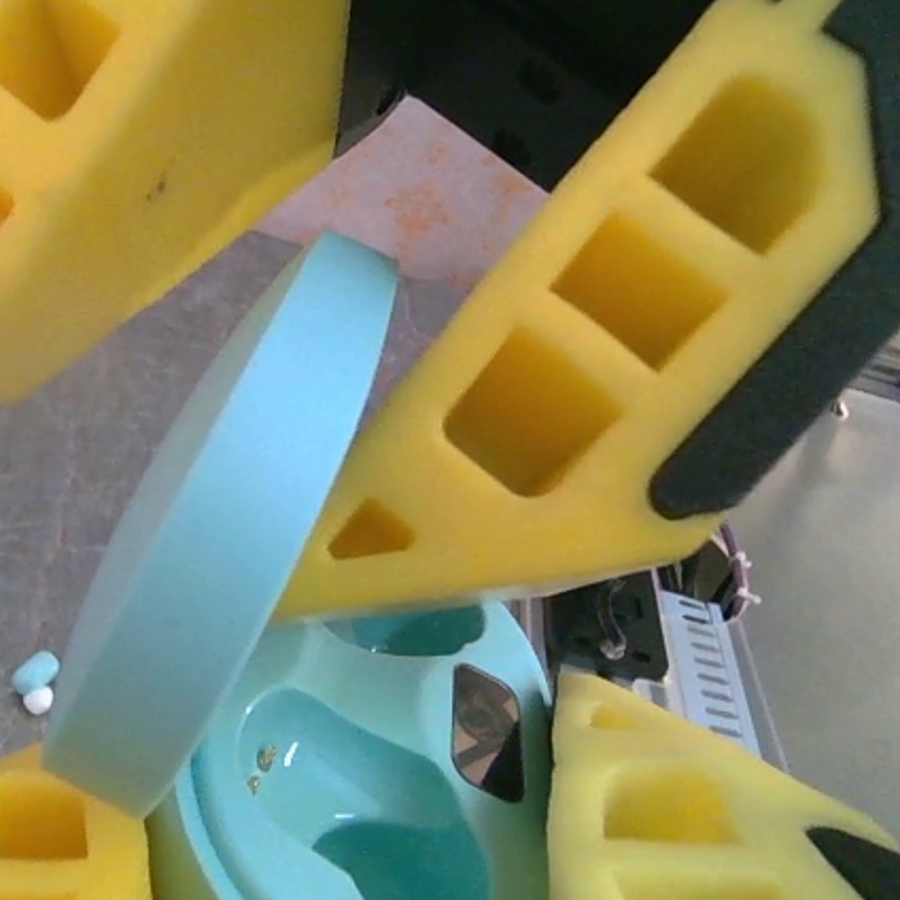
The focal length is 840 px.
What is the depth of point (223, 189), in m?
0.095
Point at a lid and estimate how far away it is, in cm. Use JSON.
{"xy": [206, 544], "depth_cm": 5.6}
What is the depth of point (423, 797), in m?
0.074
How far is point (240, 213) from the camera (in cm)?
10.4
